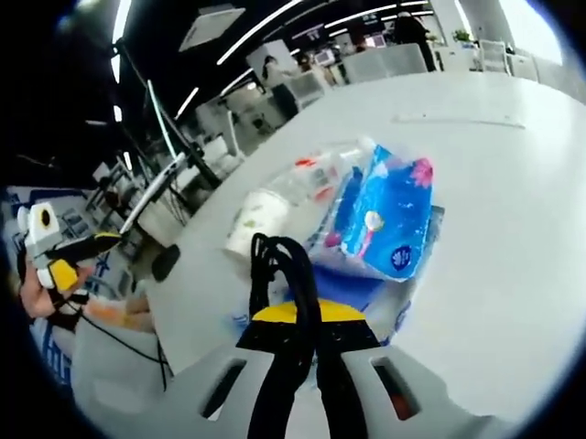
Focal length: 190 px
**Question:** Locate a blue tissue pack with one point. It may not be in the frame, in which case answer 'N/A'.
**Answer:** (390, 219)

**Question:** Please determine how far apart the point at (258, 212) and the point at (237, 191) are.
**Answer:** around 24.8 centimeters

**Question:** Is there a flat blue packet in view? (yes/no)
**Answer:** yes

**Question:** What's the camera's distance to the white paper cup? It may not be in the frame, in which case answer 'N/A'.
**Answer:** around 21.0 centimeters

